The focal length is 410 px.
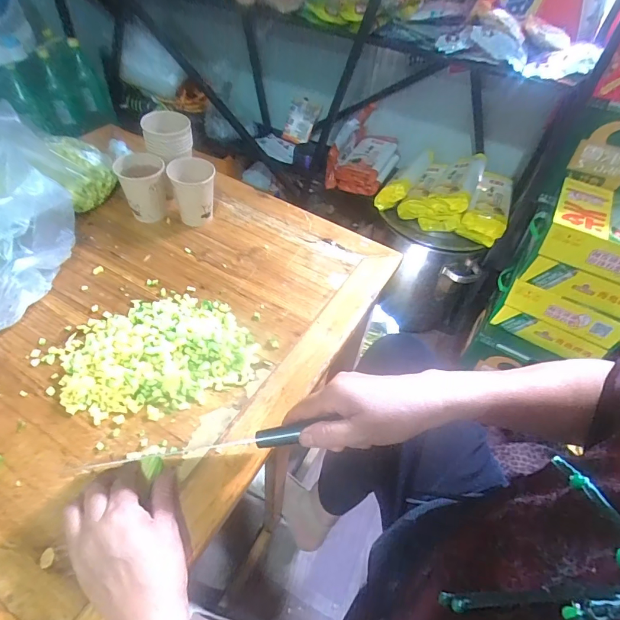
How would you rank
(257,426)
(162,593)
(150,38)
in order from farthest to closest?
(150,38) → (257,426) → (162,593)

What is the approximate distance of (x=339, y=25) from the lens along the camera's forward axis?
0.984 meters

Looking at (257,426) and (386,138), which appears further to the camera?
(386,138)

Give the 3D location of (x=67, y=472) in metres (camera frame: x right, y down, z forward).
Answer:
(-0.244, 0.163, 0.409)

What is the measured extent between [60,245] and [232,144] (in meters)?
0.917

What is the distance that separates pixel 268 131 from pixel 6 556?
4.500 ft

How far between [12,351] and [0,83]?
0.953 meters

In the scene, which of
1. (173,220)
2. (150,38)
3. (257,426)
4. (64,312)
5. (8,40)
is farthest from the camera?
(150,38)

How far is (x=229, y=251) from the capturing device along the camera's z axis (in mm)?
650

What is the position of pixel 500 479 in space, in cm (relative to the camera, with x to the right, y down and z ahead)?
(24.8, 22.1, 52.9)

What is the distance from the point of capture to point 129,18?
4.006 feet

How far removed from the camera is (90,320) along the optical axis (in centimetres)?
52.7

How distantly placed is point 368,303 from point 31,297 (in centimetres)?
45.5

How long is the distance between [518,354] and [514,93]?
0.684m

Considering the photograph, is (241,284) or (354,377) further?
(241,284)

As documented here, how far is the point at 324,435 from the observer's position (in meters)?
0.345

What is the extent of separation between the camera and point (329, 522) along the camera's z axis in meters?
0.827

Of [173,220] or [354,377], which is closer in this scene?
[354,377]

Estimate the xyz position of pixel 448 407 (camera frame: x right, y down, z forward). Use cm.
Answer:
(11.6, 8.2, 34.3)

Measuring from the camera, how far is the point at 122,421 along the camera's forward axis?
446 mm

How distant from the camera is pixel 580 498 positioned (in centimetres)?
24.8

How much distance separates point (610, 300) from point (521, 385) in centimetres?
74.9

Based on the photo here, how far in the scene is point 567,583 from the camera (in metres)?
0.217
